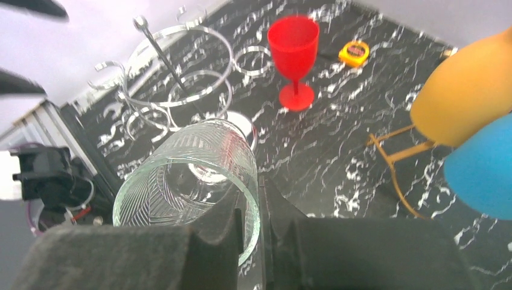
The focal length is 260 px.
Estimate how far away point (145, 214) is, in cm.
14.3
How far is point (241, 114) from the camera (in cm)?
56.7
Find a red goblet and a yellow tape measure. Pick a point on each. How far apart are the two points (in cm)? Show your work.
Red goblet: pixel (294, 31), depth ≈ 45.7 cm
Yellow tape measure: pixel (354, 54), depth ≈ 57.3 cm
Gap across the image ≈ 15.0 cm
Depth gap = 57.3 - 45.7 = 11.6 cm
Distance = √(gap across the image² + depth gap²) = √(15.0² + 11.6²) = 19.0 cm
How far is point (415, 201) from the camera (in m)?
0.437
